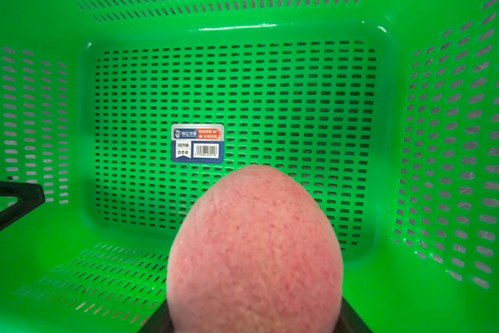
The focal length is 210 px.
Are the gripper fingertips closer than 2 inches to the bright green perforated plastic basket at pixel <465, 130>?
No.
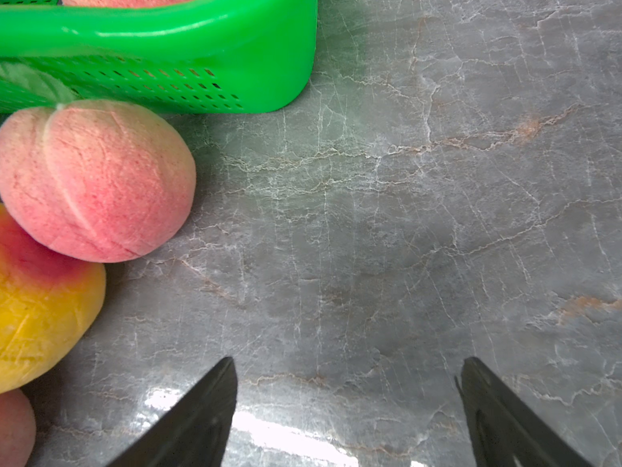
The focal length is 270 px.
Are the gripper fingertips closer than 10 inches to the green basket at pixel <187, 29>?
Yes.
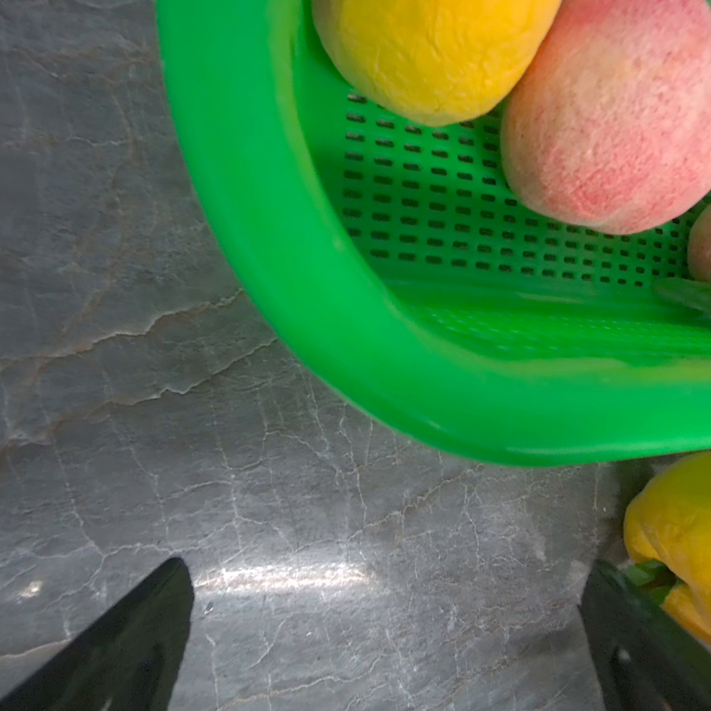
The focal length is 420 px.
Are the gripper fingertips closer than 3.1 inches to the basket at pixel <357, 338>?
Yes.
